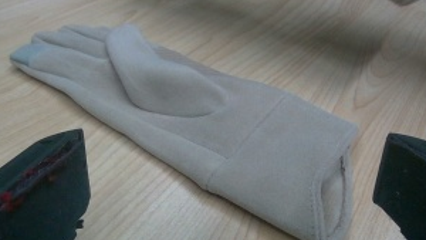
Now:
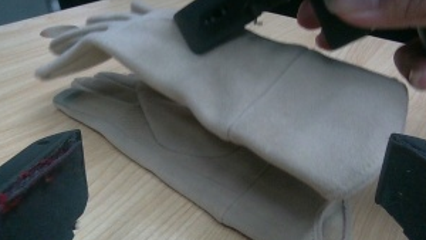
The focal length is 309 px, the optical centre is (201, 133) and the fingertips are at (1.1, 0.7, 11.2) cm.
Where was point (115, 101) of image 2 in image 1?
[83, 57]
